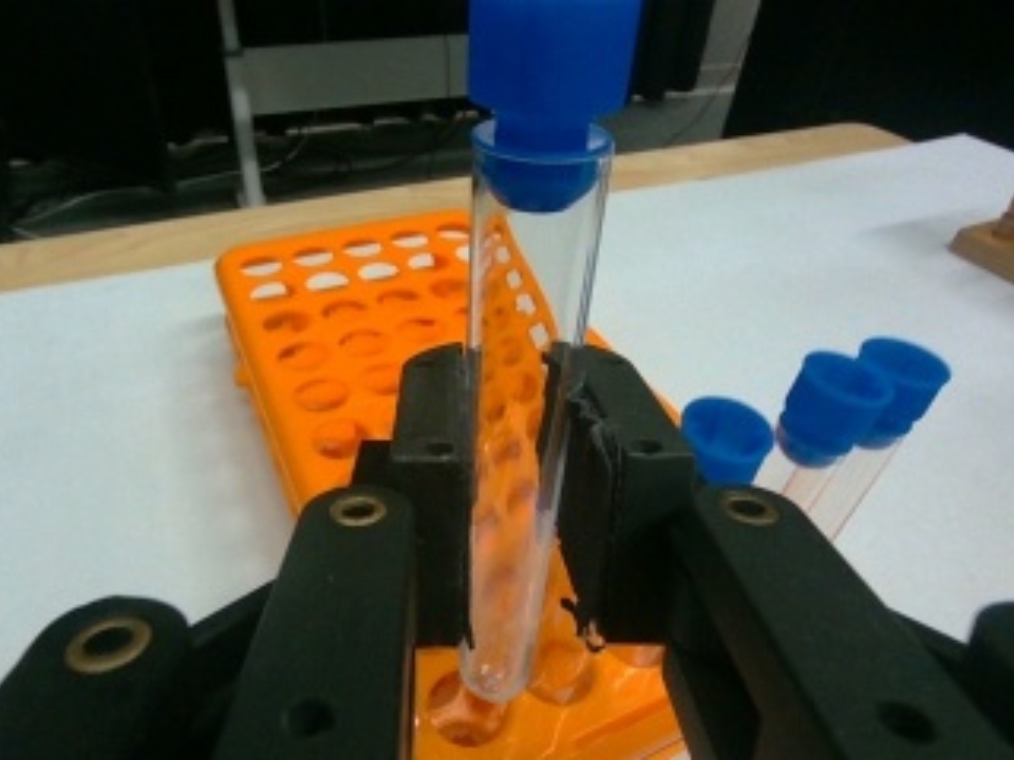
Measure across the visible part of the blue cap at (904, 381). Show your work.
True size ≈ 1.8 cm
Opposite edges: (904, 343), (904, 432)
Size in pixels = 432 - 343 = 89 px
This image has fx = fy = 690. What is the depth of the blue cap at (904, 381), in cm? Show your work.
Depth = focal length × true size / size in pixels = 690 × 1.8 / 89 = 14.0 cm
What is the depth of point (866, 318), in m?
0.365
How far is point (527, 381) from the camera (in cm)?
7.6
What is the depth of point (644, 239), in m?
0.423
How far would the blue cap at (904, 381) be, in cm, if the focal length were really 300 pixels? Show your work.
Depth = focal length × true size / size in pixels = 300 × 1.8 / 89 = 6.1 cm
